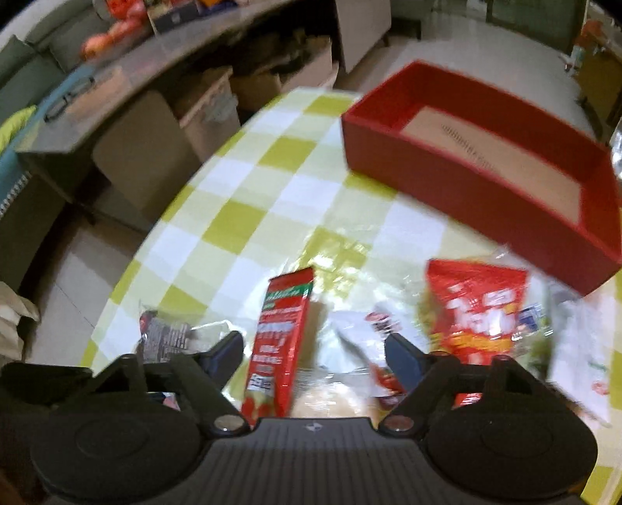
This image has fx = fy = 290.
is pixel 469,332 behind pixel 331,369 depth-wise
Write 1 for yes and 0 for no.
0

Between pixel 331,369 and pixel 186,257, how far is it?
185 millimetres

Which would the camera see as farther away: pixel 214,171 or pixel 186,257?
pixel 214,171

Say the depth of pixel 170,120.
296 millimetres

